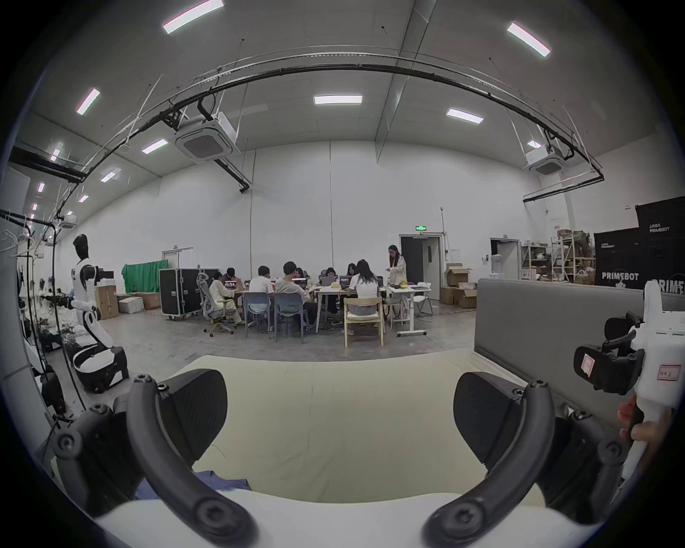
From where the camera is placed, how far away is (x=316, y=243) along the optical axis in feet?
19.558

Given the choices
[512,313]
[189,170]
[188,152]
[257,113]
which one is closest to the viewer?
[512,313]

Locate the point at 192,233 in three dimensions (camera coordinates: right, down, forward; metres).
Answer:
(-5.331, -1.483, 5.811)

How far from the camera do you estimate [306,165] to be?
19.373ft

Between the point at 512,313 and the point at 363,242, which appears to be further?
the point at 363,242

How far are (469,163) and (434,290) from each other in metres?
5.162

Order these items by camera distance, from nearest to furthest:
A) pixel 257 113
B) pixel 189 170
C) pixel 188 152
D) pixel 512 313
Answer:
pixel 512 313, pixel 188 152, pixel 257 113, pixel 189 170

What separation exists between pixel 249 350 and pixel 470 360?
2712mm

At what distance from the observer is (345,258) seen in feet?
19.682

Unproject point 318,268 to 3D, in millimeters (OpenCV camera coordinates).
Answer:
(-715, -195, 5974)

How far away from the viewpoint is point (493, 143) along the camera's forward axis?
5.019 metres

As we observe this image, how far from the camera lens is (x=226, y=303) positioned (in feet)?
10.904

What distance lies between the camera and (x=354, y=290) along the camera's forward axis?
2.974 m

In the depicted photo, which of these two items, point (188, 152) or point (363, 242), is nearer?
point (188, 152)

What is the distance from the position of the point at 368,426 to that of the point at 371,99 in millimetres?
6174

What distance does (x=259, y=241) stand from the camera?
5.906 metres

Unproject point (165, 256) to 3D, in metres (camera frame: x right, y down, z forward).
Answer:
(-6.791, -0.715, 5.786)

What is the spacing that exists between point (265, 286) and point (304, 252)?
111.64 inches

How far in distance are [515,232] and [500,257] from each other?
4276 mm

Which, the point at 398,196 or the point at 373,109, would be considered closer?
the point at 373,109

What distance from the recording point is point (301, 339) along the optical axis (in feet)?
10.122

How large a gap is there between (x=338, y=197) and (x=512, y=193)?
738.7 cm

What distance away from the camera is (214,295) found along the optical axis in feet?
10.697
